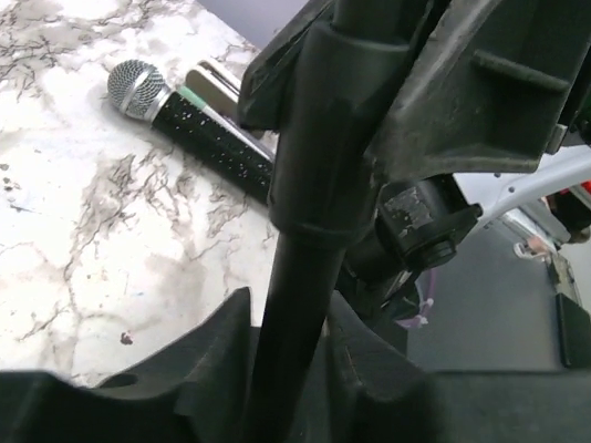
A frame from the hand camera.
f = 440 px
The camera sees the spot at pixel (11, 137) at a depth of 0.339 metres.
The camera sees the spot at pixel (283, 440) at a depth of 0.123 metres.
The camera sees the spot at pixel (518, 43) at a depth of 0.111 metres.
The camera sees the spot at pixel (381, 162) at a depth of 0.081 metres.
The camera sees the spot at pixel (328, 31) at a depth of 0.080 metres.
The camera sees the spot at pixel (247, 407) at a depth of 0.120 metres.
